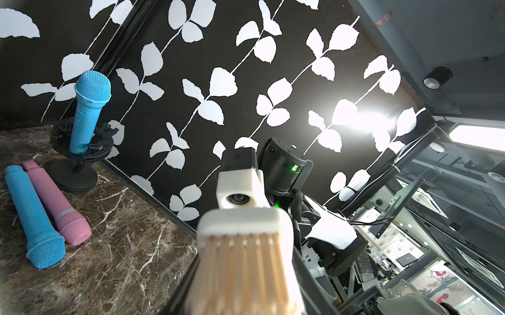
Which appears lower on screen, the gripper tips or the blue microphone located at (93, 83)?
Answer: The gripper tips
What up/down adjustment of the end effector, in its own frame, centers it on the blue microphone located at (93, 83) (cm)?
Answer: Up 5.1 cm
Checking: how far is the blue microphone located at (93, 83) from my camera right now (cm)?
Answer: Approx. 30.0 cm
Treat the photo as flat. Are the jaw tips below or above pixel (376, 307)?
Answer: Above
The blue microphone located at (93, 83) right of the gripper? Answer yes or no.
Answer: No
